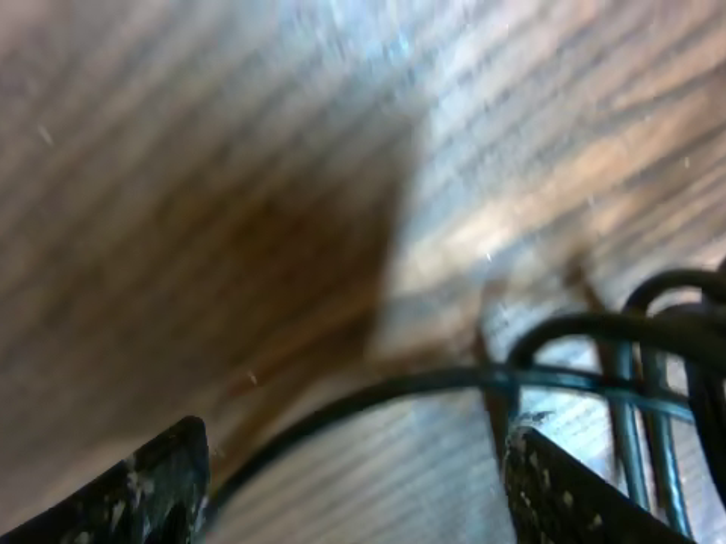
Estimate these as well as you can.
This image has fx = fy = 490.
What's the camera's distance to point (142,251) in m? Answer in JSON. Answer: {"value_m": 0.094}
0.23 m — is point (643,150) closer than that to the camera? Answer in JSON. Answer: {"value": true}
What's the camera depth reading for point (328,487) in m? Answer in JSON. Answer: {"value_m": 0.113}
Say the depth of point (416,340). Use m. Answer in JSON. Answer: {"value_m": 0.105}
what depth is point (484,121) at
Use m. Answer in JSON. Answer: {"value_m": 0.094}
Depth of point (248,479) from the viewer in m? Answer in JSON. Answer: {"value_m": 0.110}
